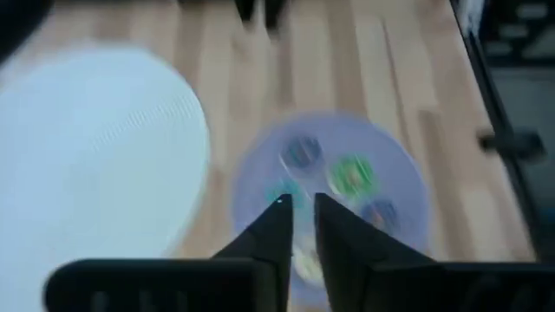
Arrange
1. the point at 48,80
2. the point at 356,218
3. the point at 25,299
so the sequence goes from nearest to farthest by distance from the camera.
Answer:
the point at 356,218, the point at 25,299, the point at 48,80

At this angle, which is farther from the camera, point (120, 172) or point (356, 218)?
point (120, 172)

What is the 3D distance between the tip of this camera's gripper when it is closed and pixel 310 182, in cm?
19.5

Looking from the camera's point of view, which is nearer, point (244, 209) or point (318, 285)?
point (318, 285)

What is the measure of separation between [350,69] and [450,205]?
0.201 m

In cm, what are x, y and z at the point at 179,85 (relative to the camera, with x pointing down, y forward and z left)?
(-9.9, 37.6, 13.4)

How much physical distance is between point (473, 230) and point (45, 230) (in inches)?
18.15

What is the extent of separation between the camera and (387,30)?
1.272 feet

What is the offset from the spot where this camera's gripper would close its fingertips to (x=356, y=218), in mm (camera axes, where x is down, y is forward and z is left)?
(-2, -29, -12)

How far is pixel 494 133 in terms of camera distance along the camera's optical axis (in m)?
0.314

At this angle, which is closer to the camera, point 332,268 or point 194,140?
point 332,268

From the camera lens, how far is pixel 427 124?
0.330m

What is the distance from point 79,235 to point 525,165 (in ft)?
1.624

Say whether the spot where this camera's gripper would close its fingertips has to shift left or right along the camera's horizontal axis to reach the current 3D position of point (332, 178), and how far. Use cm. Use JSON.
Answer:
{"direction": "right", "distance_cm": 4.5}

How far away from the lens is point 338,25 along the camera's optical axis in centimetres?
39.7

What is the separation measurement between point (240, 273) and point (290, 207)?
2.30 inches

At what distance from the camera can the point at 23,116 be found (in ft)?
1.227

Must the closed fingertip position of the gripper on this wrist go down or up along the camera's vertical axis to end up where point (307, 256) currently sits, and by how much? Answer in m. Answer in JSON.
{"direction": "down", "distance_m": 0.073}

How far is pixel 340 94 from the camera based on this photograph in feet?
1.159

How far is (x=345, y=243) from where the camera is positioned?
2.70 inches

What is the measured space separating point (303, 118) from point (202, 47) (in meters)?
0.194

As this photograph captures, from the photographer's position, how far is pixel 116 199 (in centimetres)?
32.1

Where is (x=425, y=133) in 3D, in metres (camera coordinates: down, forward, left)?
(-0.030, 0.326, -0.170)

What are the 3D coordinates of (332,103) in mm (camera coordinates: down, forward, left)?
(-69, 349, -66)

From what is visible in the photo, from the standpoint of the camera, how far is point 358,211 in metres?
0.279

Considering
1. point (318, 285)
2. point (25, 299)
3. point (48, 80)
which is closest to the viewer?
point (318, 285)

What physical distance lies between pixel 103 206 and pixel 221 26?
0.955 feet
